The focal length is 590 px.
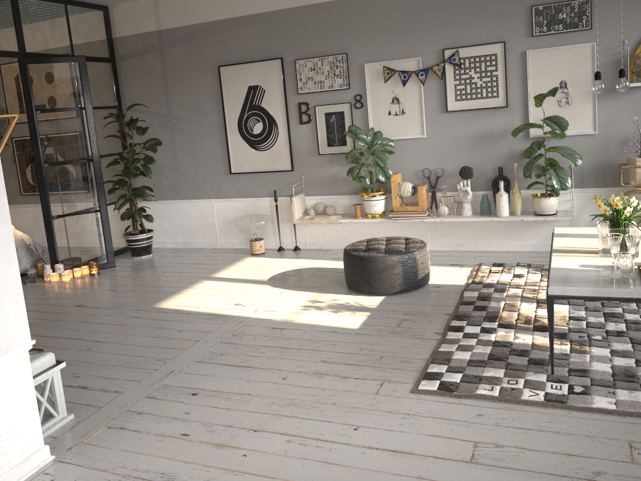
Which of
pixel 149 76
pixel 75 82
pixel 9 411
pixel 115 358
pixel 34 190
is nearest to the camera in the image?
pixel 9 411

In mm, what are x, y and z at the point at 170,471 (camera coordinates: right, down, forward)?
(-664, 1022, 2683)

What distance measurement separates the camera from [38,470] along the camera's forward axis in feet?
9.13

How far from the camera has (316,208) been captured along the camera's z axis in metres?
6.32

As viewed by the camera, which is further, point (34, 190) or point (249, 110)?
point (34, 190)

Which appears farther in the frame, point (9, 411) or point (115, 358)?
point (115, 358)

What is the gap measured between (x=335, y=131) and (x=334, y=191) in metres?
0.65

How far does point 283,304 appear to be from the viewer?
4783 mm

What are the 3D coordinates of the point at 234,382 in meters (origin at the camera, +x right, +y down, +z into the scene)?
(-0.50, 0.82, 3.49)

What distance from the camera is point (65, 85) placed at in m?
6.02

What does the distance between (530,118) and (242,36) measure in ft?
10.4

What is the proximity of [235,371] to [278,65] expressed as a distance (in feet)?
12.3

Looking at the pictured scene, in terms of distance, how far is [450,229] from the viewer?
19.5 feet

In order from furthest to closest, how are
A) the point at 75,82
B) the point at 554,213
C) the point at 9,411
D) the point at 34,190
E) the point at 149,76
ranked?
the point at 34,190 > the point at 149,76 > the point at 75,82 > the point at 554,213 > the point at 9,411

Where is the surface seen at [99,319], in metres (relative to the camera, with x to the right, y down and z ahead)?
(-1.80, 0.64, 4.82)

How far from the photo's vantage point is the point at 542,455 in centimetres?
255

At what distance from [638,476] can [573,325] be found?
5.02 ft

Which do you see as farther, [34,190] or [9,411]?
[34,190]

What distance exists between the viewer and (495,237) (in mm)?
5798

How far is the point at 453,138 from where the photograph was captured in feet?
18.8

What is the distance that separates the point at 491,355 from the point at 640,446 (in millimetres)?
1001

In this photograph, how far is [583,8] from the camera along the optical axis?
5.00 meters

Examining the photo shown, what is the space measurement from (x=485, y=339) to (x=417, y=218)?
220 cm
